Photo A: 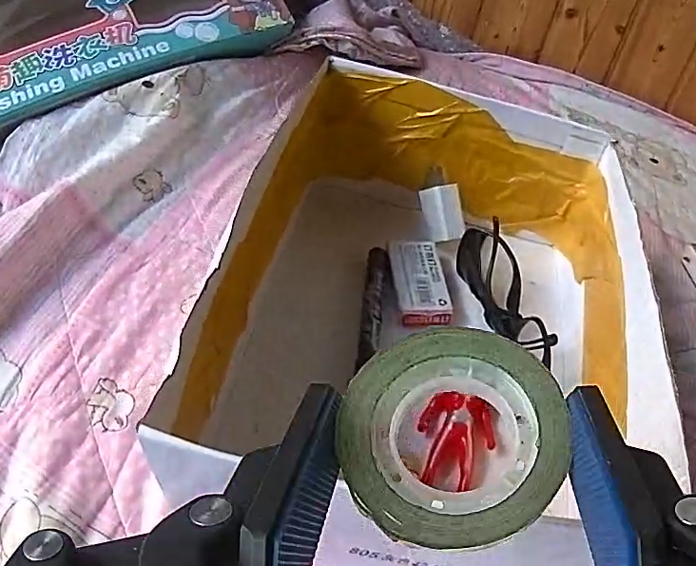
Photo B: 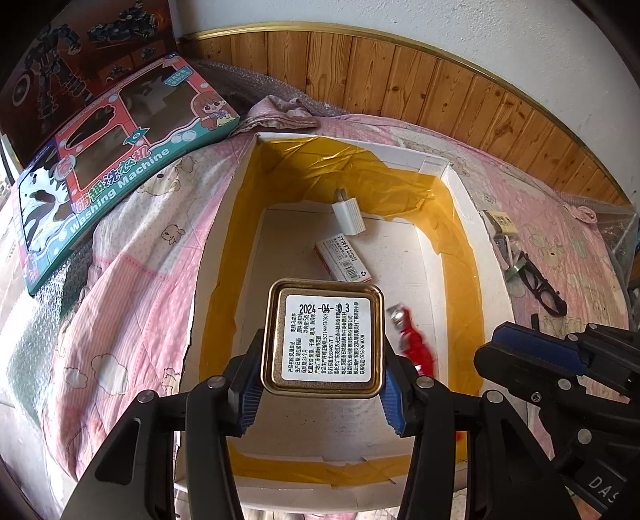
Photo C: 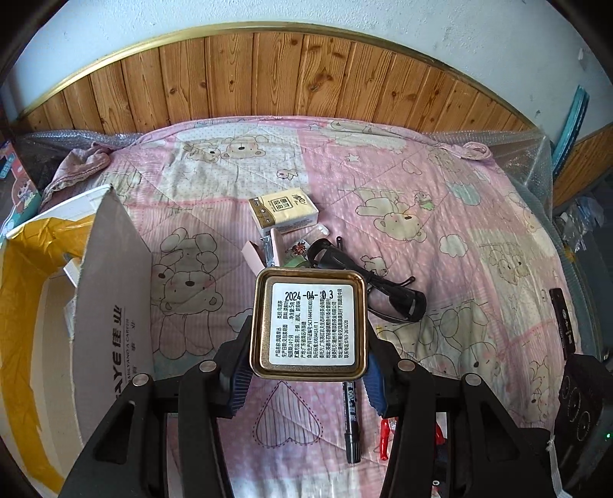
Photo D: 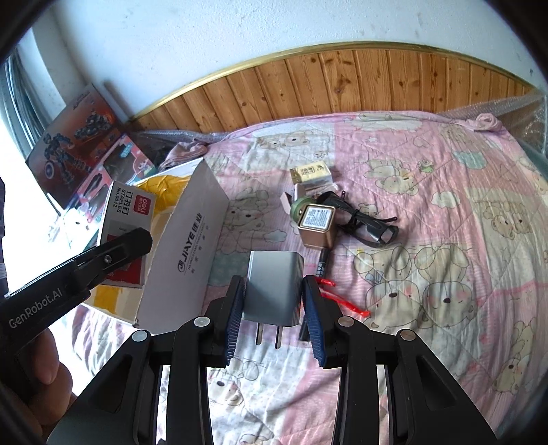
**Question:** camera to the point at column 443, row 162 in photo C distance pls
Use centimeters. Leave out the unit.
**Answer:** 47.5

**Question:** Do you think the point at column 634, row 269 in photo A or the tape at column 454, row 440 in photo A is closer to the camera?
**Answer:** tape at column 454, row 440 in photo A

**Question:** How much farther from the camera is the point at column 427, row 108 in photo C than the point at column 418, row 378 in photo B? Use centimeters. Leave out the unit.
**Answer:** 36.0

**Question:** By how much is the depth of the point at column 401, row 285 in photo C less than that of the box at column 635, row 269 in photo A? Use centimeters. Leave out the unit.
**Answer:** 5.6

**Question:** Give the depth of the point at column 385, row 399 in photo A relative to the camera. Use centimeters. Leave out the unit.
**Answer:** 12.1

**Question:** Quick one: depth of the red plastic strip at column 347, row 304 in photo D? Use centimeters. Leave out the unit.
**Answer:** 24.3

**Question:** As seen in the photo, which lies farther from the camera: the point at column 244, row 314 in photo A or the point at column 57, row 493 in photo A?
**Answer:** point at column 244, row 314 in photo A

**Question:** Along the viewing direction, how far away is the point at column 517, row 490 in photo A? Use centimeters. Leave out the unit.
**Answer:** 11.2

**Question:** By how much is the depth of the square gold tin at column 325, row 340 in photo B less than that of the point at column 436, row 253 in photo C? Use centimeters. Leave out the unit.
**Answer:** 22.0

